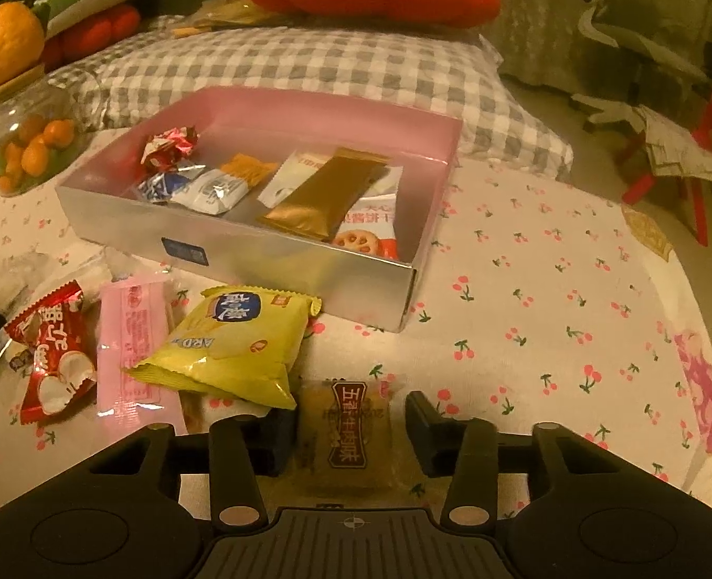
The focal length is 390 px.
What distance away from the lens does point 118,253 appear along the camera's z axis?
0.234m

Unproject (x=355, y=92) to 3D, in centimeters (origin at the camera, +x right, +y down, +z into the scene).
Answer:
(0.0, -18.9, 34.2)

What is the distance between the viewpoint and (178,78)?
0.361m

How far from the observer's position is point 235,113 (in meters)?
0.357

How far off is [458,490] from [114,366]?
0.149m

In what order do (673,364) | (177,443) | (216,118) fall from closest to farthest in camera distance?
(177,443) → (673,364) → (216,118)

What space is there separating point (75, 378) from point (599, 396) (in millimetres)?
265

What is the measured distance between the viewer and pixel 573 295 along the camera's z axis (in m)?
0.226

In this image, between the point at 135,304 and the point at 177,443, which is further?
the point at 135,304

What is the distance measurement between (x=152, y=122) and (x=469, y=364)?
31.8 centimetres

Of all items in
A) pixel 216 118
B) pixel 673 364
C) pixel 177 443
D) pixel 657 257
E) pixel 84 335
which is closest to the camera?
pixel 177 443

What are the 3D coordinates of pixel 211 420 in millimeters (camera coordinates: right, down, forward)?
(-65, 58, 159)

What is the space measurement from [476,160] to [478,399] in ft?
0.801

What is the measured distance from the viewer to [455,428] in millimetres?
95

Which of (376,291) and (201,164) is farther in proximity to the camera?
(201,164)

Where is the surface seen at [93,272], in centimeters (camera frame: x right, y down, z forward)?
(-15.5, -1.2, 19.5)

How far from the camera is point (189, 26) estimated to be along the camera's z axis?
0.456 meters

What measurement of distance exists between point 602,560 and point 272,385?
113mm

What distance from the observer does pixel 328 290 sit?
19.3 cm

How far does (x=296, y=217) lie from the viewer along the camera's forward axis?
21.4 centimetres

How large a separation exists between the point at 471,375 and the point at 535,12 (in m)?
1.975

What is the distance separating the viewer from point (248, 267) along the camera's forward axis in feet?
0.656
